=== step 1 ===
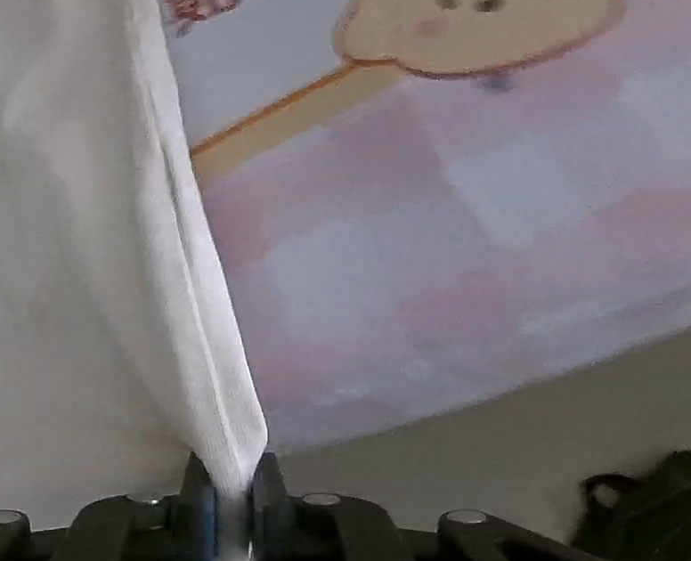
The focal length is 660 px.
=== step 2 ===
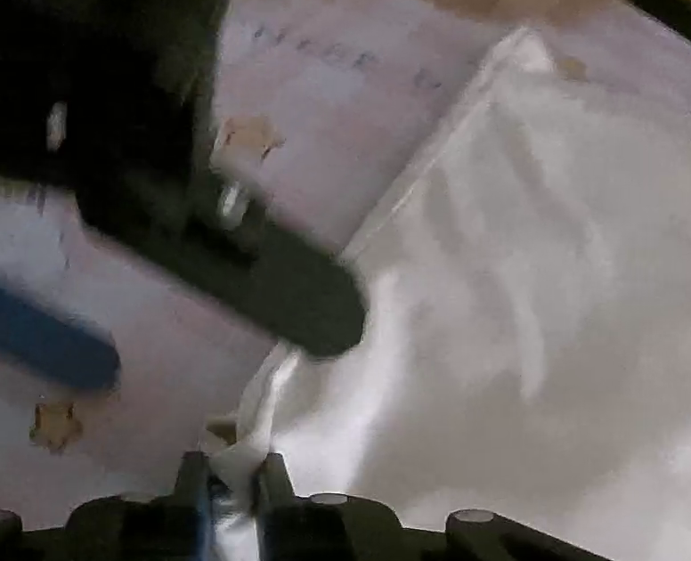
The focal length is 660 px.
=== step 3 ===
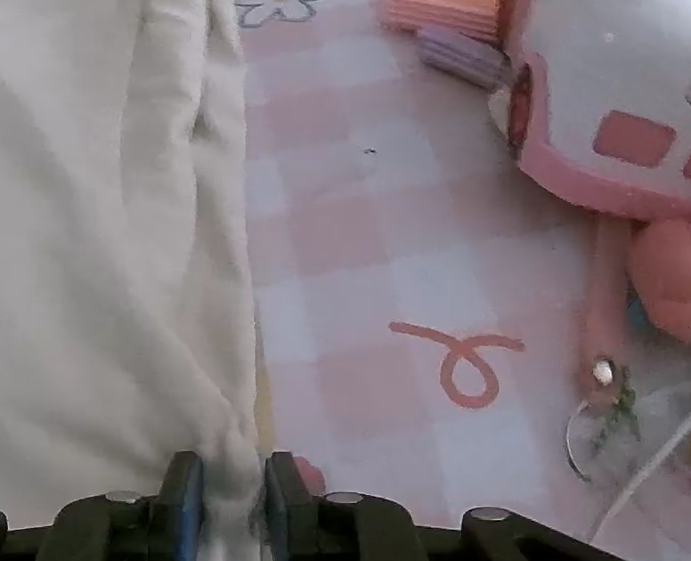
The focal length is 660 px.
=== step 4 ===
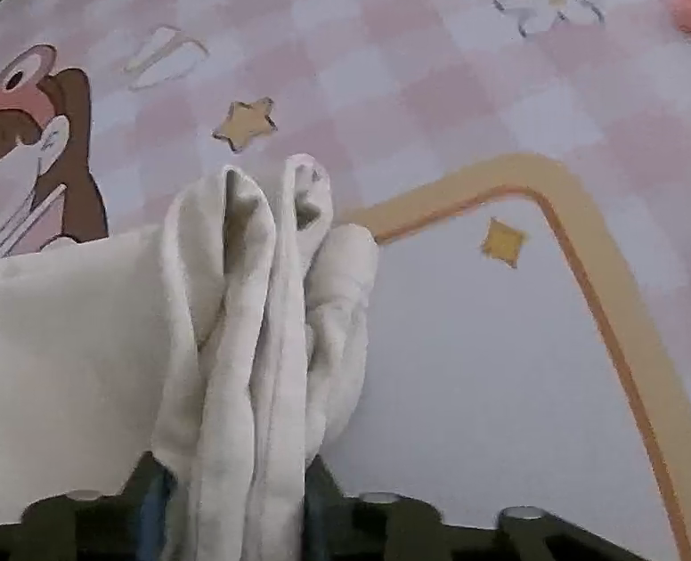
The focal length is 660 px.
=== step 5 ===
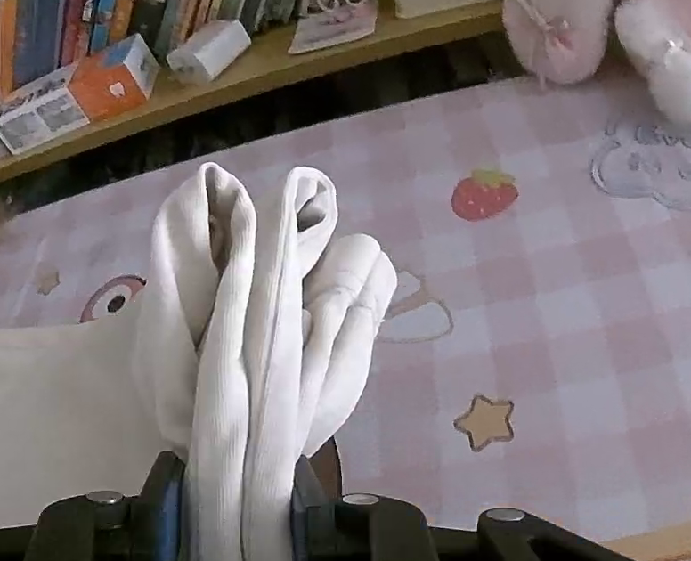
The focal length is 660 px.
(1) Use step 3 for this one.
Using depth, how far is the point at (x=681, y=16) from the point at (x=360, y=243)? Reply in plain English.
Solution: About 117mm.
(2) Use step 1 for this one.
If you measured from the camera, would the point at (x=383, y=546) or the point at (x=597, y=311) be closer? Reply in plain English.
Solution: The closer one is the point at (x=383, y=546).
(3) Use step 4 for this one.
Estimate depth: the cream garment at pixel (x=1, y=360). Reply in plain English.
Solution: Close to 171mm.
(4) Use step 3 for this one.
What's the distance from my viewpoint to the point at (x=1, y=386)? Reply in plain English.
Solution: 153mm from the camera.
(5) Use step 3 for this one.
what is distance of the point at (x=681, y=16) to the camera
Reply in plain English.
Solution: Somewhere near 136mm.
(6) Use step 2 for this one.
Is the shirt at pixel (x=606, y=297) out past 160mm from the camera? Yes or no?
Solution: Yes
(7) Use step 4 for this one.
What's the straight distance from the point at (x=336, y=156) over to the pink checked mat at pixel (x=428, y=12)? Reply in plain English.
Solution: 74mm or so.
